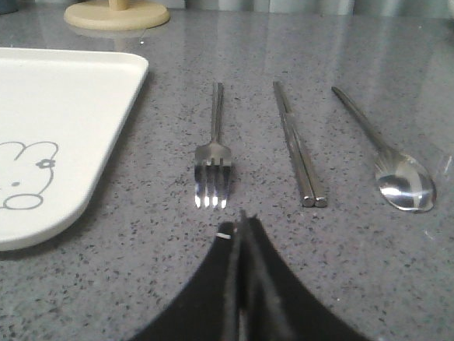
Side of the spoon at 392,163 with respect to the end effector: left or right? I'd say right.
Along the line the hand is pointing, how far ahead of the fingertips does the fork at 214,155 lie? Approx. 12.9 centimeters.
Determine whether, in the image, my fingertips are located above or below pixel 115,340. The fingertips appear above pixel 115,340 in the image.
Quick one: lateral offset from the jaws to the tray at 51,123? Just about 14.4 centimeters left.
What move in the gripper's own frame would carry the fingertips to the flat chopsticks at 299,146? Move 4.2 centimeters right, 2.6 centimeters down and 15.8 centimeters forward.
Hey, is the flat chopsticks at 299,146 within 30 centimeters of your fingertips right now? Yes.
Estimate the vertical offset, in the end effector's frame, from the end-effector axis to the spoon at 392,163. The TCP, moving up or down in the end effector's frame to center on the spoon at 392,163, needs to go 3.4 centimeters down.
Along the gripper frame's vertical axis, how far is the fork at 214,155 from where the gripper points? In the gripper's own frame, the vertical correction needed to align with the fork at 214,155 is 2.1 centimeters down.
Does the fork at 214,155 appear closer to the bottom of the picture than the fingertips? No.
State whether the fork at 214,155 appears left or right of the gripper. Left, that's it.
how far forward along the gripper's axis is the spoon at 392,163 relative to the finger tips That'd be 14.7 centimeters.
